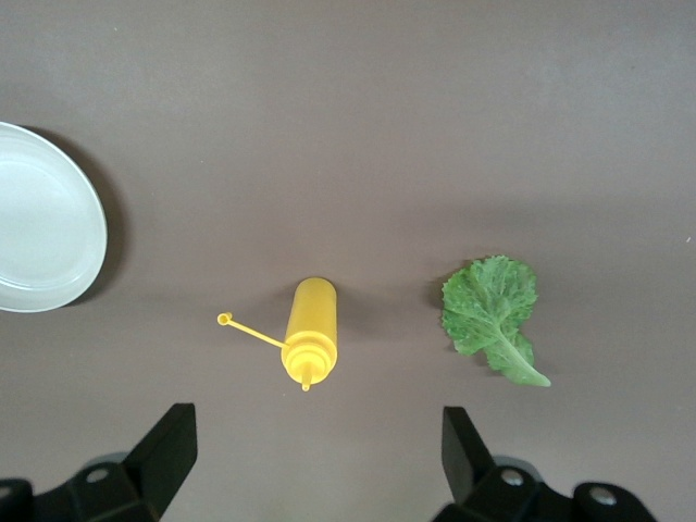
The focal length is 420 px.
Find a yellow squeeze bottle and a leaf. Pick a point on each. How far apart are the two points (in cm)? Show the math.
Yellow squeeze bottle: at (308, 350), depth ≈ 34.1 cm
Leaf: at (489, 299), depth ≈ 47.1 cm
Offset across the image ≈ 19.2 cm
Depth offset = 47.1 − 34.1 = 13.0 cm
Distance = √(offset across the image² + depth offset²) = √(19.2² + 13.0²) = 23.2 cm
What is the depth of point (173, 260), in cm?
46.7
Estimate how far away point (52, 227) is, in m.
0.446
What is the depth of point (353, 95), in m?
0.419
